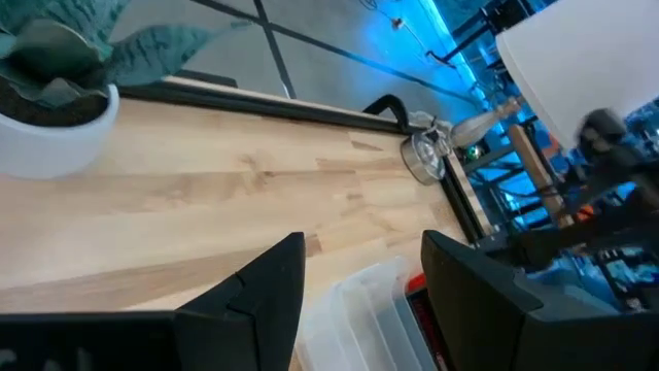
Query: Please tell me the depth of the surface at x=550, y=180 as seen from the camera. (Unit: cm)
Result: I'd estimate 183.2 centimetres.
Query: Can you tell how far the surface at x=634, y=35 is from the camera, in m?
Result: That's 0.488 metres.
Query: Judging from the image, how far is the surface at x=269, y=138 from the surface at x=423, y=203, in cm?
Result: Looks like 39.8 centimetres.
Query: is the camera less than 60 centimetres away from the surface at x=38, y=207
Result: Yep
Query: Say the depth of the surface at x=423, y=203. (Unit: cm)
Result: That's 74.2 centimetres.
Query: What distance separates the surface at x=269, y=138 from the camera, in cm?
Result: It's roughly 50.0 centimetres from the lens.
